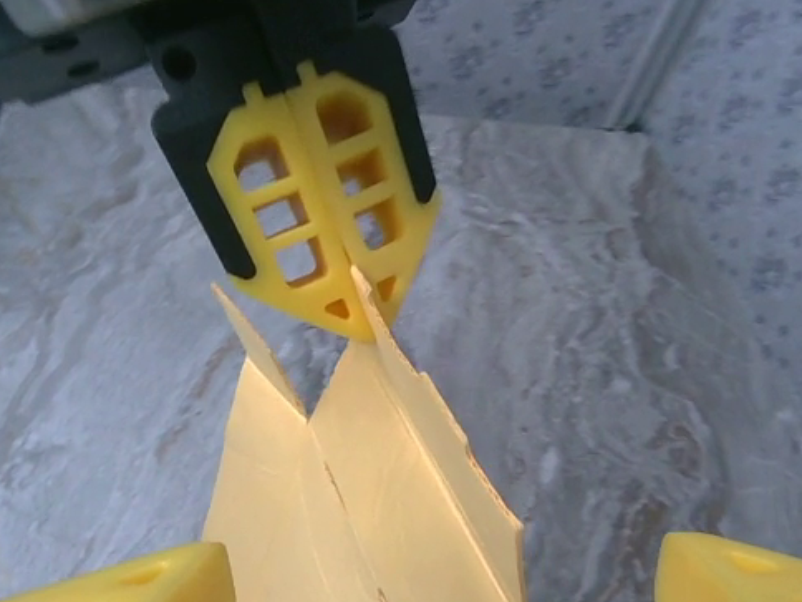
**The pale curled sheet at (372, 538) closer than 5 cm to the fingertips?
(A) No (B) Yes**
(A)

